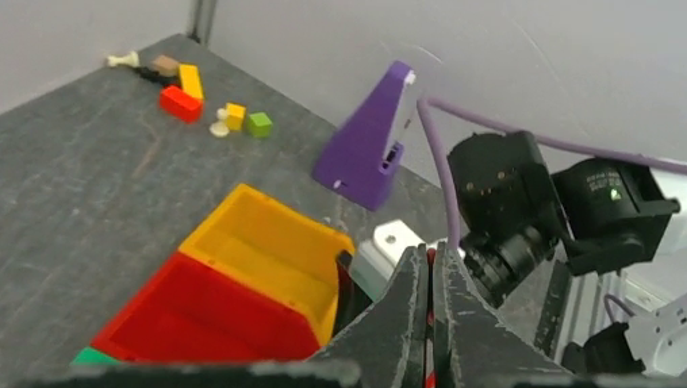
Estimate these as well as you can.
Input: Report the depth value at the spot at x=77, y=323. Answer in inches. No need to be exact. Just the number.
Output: 24
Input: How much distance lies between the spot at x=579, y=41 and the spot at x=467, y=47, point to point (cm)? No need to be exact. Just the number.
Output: 16
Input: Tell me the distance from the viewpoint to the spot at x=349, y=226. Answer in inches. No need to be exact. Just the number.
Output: 32
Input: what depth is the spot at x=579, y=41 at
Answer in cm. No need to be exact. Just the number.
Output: 74
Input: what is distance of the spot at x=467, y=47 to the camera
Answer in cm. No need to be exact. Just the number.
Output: 83
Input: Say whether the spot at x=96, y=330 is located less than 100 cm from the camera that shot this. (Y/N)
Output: Y.
